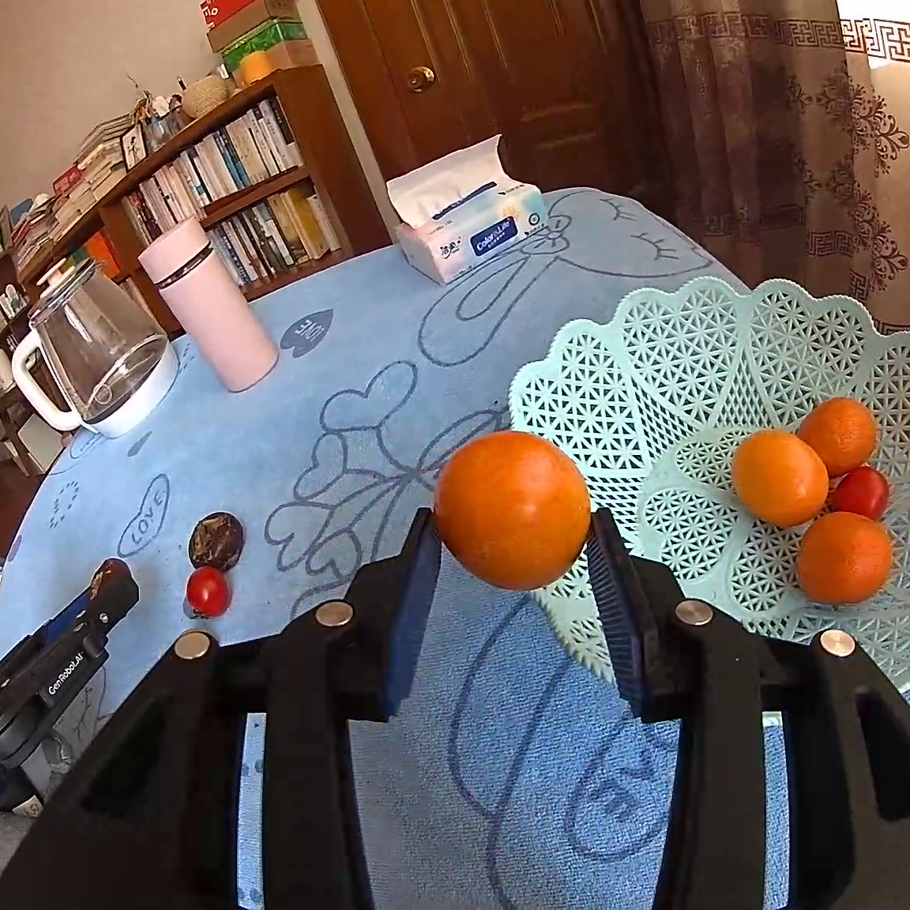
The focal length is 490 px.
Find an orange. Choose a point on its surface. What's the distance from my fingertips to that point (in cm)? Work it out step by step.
Where the fingertips would meet: at (513, 534), depth ≈ 12.9 cm
Orange: at (513, 498), depth ≈ 10.0 cm
Ahead = object depth − fingertip depth = 10.0 − 12.9 = -2.9 cm
Right of the fingertips ≈ 0.0 cm
Down from the fingertips ≈ -1.6 cm
Straight-line distance = √(ahead² + right² + down²) = √((-2.9)² + 0.0² + (-1.6)²) = 3.3 cm
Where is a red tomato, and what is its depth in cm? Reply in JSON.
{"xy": [863, 490], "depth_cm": 15.8}
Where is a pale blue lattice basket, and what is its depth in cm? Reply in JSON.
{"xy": [648, 398], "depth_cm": 23.7}
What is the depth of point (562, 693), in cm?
15.9
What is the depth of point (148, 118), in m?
0.921
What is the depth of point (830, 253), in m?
0.723
